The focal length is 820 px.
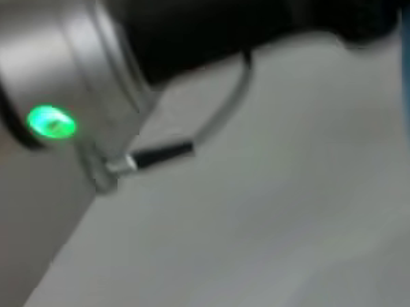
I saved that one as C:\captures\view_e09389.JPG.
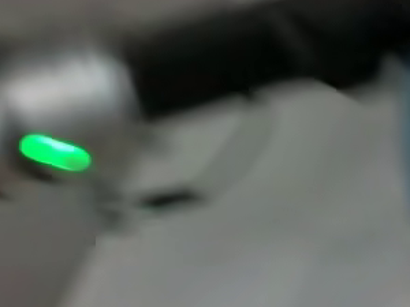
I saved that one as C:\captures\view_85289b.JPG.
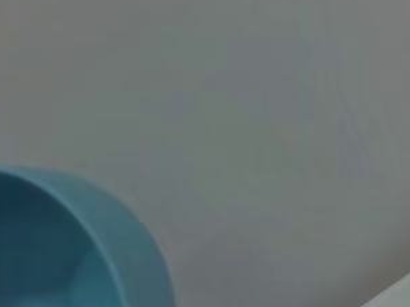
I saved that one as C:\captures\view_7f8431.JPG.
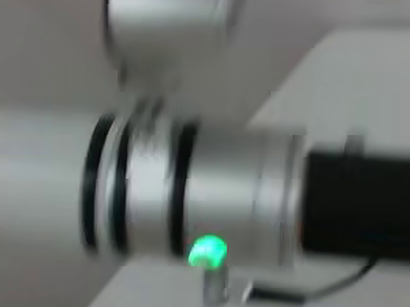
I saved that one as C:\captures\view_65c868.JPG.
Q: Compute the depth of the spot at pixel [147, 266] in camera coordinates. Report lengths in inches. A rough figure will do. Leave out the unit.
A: 30
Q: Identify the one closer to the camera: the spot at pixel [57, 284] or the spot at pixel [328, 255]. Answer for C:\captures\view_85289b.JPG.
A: spot at pixel [328, 255]
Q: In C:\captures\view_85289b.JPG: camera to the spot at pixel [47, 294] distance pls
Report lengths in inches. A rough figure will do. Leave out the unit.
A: 41
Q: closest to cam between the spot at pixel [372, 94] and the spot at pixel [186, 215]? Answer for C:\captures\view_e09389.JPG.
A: spot at pixel [372, 94]
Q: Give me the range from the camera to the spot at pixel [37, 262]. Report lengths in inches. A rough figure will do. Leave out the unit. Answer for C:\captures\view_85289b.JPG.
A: 40
